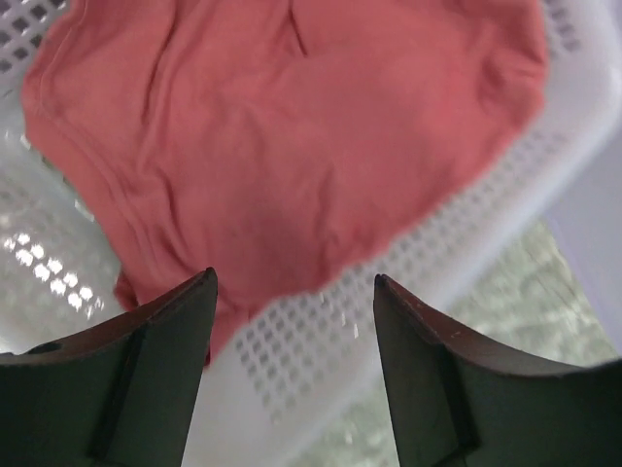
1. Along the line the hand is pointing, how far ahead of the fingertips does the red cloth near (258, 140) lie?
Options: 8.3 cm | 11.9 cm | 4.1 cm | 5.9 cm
11.9 cm
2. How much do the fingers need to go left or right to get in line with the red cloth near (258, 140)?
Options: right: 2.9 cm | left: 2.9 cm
left: 2.9 cm
